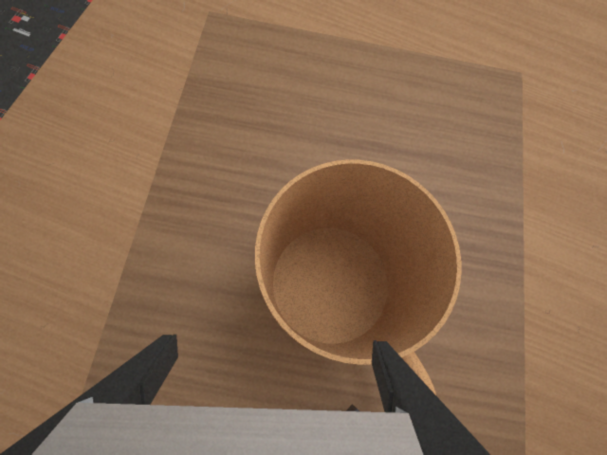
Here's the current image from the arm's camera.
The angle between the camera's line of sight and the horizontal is 73 degrees.
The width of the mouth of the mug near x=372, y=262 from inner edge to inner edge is 9.1 centimeters.
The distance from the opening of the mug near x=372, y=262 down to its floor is 9.4 centimeters.
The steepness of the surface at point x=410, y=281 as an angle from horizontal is 86 degrees.
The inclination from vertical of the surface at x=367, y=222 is 4 degrees.
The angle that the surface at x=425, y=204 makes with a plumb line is 0 degrees.
